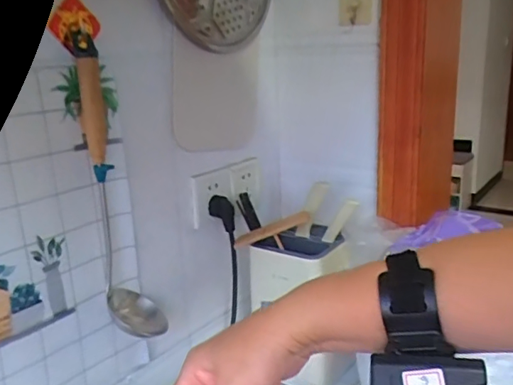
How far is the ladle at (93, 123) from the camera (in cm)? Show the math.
Endpoints: (76, 59), (150, 338)
Real span ≈ 36.0 cm
Span in pixels = √((150 − 76)² + (338 − 59)²) = 289 px
Focal length ≈ 530 px
Depth = focal length × real span ÷ span in pixels = 530 × 36.0 ÷ 289 = 66.0 cm
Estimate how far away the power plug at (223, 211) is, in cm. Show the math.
Endpoints: (208, 202), (234, 229)
Real span ≈ 6.0 cm
Span in pixels = √((234 − 208)² + (229 − 202)²) = 37 px
Depth = focal length × real span ÷ span in pixels = 530 × 6.0 ÷ 37 = 85.9 cm
